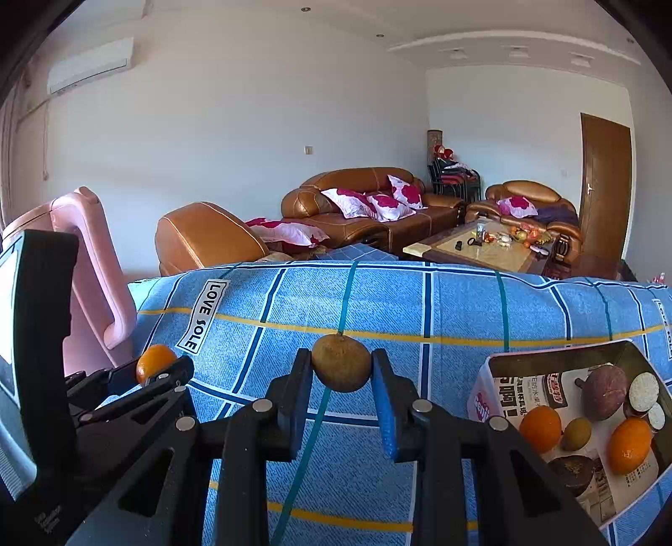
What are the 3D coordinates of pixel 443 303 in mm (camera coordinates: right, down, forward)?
(100, 14, 234)

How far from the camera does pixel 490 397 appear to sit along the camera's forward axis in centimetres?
13.5

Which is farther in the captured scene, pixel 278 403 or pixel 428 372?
pixel 428 372

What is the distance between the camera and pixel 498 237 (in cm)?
154.2

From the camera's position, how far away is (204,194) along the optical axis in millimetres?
1872

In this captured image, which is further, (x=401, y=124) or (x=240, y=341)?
(x=401, y=124)

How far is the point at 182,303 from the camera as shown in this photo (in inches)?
11.08

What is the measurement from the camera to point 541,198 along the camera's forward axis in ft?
8.229

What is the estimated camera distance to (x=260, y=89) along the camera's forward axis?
181.7 cm

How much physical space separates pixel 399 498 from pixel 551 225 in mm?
3309

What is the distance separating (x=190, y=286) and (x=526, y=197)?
3.832 metres

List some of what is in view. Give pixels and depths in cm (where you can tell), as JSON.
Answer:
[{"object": "pink-rimmed box", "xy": [483, 399], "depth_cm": 14.5}, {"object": "purple fruit", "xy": [605, 393]}, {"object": "brownish-green round fruit", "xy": [341, 363], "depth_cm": 10.8}, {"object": "orange", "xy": [153, 361], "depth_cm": 14.7}, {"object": "small green fruit", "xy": [576, 434]}, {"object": "coffee table", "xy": [487, 248], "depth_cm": 140.0}]

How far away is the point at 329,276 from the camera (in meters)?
0.275

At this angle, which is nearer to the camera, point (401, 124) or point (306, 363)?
point (306, 363)

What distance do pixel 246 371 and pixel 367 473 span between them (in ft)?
0.462

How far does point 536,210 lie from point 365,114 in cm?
250.5

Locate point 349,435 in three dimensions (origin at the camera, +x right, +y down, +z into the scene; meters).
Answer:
(0.008, 0.107, 0.167)

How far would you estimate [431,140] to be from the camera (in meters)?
3.680
